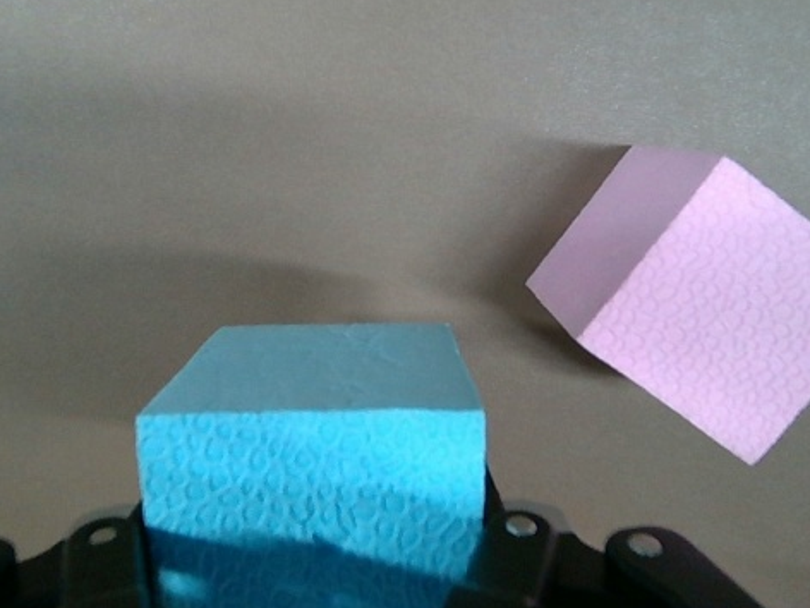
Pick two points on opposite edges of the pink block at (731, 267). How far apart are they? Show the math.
Physical size ≈ 5.7 cm
Endpoints: (642, 386), (782, 201)
Size in the image = √((782 − 642)² + (386 − 201)²) = 232 px
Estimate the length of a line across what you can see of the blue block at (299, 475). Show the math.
Physical size ≈ 5.7 cm
Endpoints: (141, 475), (483, 475)
Size in the image = 483 − 141 = 342 px
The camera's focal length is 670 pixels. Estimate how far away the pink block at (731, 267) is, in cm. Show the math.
Distance = focal length × physical size ÷ size in the image = 670 × 5.7 ÷ 232 = 16.5 cm
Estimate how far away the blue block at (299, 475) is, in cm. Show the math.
Distance = focal length × physical size ÷ size in the image = 670 × 5.7 ÷ 342 = 11.2 cm
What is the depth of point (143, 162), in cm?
22.7
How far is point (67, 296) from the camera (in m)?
0.235
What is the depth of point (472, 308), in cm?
23.2
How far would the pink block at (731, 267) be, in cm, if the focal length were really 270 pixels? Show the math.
Distance = focal length × physical size ÷ size in the image = 270 × 5.7 ÷ 232 = 6.6 cm
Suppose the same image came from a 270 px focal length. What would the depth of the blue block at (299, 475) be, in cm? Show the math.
Distance = focal length × physical size ÷ size in the image = 270 × 5.7 ÷ 342 = 4.5 cm
